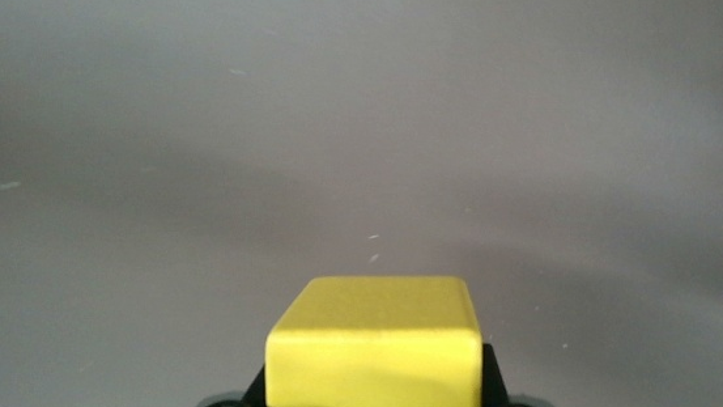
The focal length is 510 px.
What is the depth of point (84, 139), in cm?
34.0
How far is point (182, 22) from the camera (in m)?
0.32
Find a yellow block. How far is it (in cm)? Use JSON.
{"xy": [373, 364], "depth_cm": 11.3}
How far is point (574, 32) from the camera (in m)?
0.30
